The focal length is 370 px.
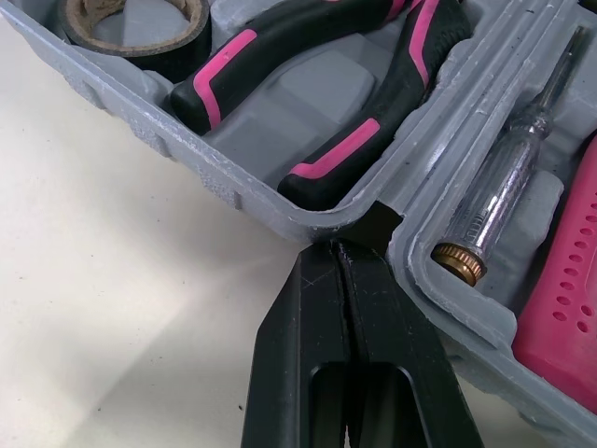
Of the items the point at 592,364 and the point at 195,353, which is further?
the point at 195,353

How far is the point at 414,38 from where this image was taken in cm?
11.1

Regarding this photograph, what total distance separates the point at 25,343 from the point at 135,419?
3.5cm

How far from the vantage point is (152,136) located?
0.092 m

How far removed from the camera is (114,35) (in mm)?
109

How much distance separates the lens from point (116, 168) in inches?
4.45

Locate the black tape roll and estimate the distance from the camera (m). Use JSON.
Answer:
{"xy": [141, 55], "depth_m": 0.099}

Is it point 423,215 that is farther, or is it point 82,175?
point 82,175

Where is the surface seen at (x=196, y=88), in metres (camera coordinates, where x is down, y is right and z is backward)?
(-0.034, -0.026, -0.094)

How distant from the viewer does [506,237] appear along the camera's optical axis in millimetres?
104

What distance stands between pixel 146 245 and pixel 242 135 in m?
0.042

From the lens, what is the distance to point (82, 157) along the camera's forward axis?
0.112 metres

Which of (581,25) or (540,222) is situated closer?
(540,222)

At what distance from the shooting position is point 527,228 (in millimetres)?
103

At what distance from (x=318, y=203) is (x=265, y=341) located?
0.039 metres

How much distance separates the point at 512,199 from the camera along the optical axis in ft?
0.328

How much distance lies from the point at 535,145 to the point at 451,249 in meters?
0.050

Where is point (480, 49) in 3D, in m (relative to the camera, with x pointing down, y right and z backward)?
(-0.054, 0.057, -0.113)
